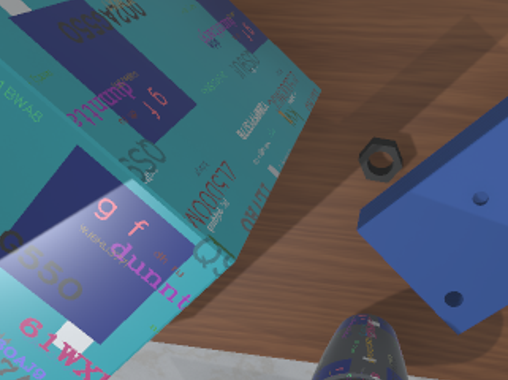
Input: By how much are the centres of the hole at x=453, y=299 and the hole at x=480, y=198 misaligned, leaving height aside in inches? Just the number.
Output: 2.3
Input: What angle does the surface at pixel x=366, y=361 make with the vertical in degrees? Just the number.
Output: 5
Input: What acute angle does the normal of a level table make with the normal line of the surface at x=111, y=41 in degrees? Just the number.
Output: 90
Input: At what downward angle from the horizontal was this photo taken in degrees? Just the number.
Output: 62
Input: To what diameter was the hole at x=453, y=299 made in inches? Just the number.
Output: 0.4
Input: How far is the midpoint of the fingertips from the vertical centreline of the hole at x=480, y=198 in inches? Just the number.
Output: 2.3
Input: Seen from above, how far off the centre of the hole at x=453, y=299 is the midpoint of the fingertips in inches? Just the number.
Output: 3.8
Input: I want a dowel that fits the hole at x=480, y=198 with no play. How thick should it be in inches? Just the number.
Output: 0.3
